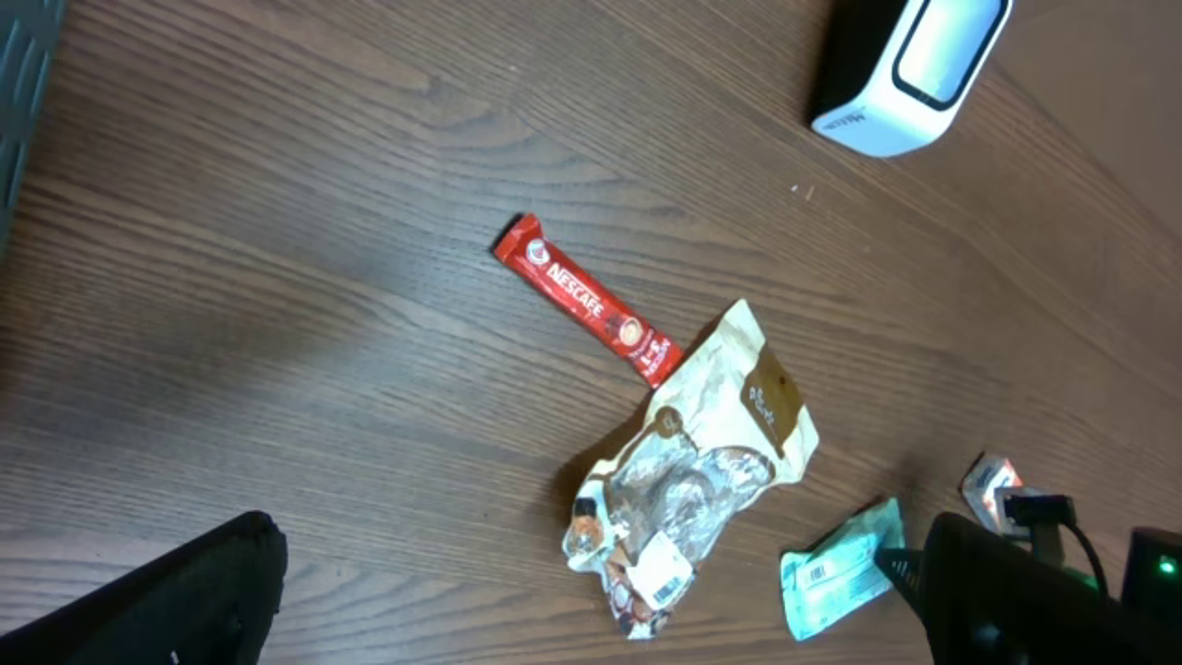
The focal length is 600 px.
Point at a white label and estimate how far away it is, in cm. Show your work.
Position in the image: (662, 571)
Opposite edges: (639, 593), (680, 552)
Apparent span = sqrt((680 - 639)^2 + (593 - 552)^2) = 58 px
Actual span ≈ 3.9 cm
Depth = focal length * actual span / apparent span = 600 * 3.9 / 58 = 40.3 cm
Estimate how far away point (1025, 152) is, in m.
0.58
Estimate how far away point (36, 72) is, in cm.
26.1
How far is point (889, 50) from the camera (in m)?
0.40
